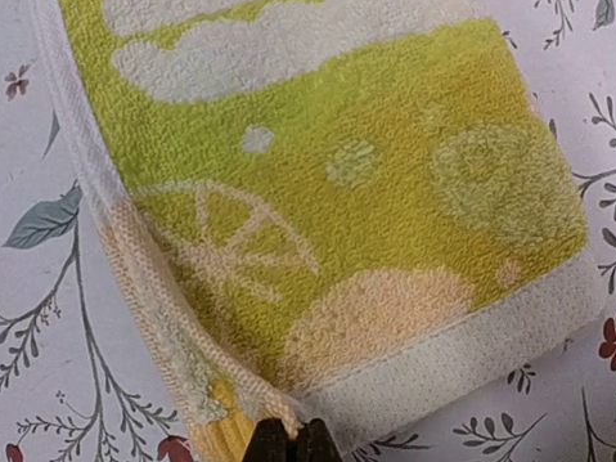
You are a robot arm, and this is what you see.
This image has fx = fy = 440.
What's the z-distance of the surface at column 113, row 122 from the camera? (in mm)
103 millimeters

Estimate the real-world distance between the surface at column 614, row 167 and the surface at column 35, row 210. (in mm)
182 millimeters

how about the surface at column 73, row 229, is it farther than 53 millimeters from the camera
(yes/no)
yes

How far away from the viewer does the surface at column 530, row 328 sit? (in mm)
108 millimeters

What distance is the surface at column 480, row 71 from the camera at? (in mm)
106 millimeters

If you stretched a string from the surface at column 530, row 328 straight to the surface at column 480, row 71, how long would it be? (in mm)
71 millimeters

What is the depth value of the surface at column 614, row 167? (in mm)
121 millimeters

